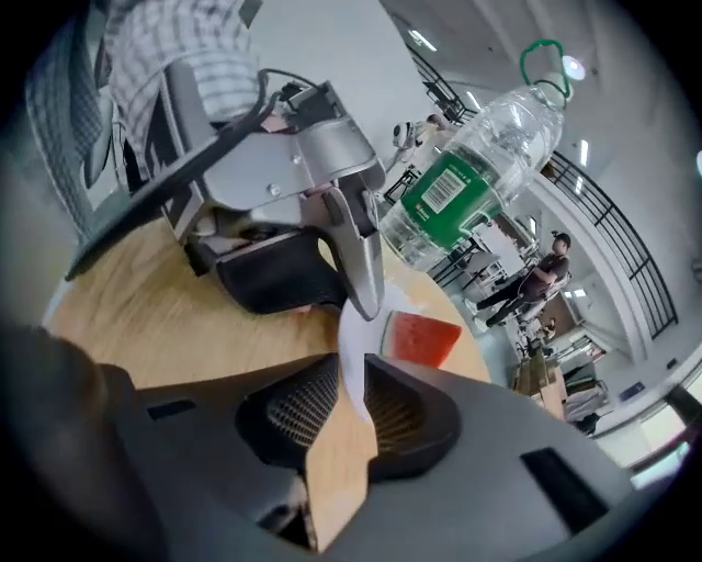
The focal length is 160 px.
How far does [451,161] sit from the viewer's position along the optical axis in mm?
112

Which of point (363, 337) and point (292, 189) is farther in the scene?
point (363, 337)

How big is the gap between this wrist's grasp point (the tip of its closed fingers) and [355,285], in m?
0.048

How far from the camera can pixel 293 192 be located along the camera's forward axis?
0.278ft

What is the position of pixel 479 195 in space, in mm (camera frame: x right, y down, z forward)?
(104, -64, 107)

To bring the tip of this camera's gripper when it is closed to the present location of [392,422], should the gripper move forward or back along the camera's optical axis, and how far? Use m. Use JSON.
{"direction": "back", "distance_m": 0.050}

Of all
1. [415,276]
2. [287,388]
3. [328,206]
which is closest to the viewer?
[287,388]

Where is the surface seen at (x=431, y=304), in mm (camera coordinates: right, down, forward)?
(135, 50, 261)

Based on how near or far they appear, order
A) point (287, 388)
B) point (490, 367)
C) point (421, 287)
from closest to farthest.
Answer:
point (287, 388), point (421, 287), point (490, 367)

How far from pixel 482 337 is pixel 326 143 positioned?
8.954 feet

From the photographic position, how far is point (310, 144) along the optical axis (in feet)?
0.271

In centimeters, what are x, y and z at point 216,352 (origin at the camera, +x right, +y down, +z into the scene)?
(-9.0, 5.2, 8.7)

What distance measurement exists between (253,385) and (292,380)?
0.046 feet

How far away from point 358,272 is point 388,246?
3.07 inches

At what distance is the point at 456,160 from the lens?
108 mm

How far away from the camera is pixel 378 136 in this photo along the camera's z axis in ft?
8.097

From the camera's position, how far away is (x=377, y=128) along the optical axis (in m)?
2.334

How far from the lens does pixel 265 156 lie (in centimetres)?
7.1

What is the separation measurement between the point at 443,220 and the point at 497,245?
2.147m

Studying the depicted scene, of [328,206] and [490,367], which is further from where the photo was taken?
[490,367]

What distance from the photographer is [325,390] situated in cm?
7.4

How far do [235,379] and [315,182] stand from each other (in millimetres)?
105

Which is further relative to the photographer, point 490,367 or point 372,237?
point 490,367

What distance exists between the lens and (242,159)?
0.063 m

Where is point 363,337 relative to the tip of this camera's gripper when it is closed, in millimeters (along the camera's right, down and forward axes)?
(18, 5, 41)

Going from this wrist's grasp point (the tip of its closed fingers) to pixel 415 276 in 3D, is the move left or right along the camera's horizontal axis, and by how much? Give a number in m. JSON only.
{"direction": "right", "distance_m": 0.080}
